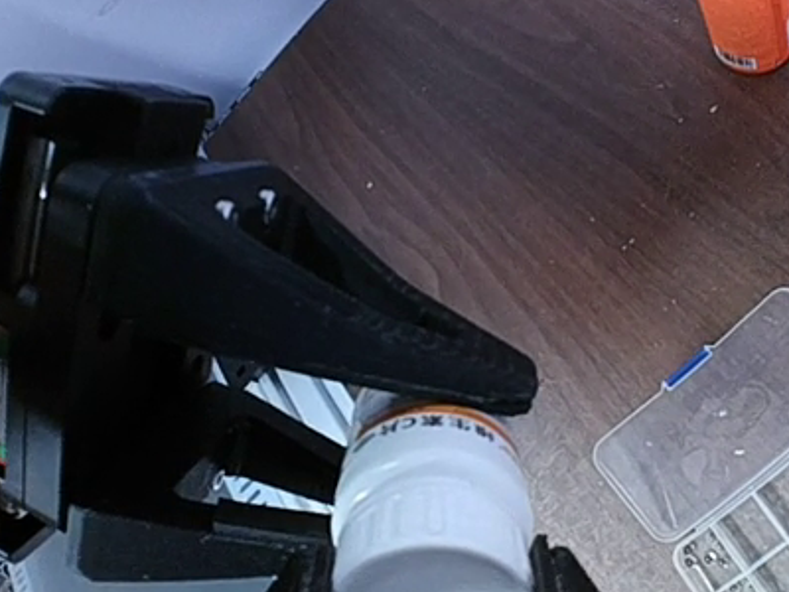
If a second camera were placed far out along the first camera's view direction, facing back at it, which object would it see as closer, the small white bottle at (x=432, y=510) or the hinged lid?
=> the hinged lid
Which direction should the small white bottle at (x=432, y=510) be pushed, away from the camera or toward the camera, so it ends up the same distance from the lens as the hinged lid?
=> away from the camera
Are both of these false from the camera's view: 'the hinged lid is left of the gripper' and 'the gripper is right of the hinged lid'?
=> yes
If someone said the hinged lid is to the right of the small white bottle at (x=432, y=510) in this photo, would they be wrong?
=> no
